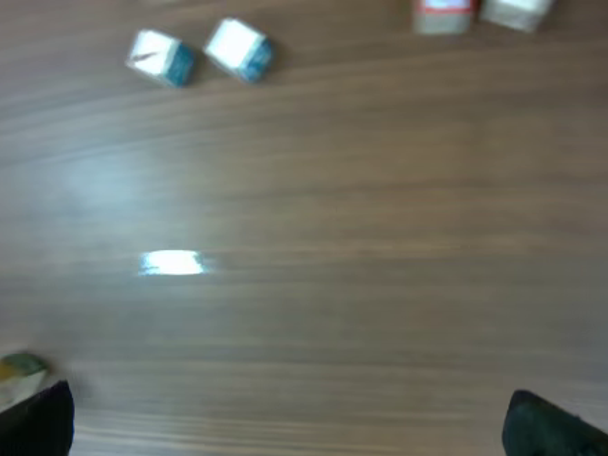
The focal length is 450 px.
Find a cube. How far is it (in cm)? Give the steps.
Pixel: (239, 50)
Endpoints: (214, 34), (267, 66)
Size in the image = √((267 − 214)² + (66 − 34)²) = 62 px
Actual size ≈ 4.7 cm
Depth = focal length × actual size ÷ size in the image = 450 × 4.7 ÷ 62 = 34.1 cm
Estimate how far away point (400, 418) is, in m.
0.339
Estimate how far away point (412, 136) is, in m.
0.338
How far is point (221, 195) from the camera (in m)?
0.369
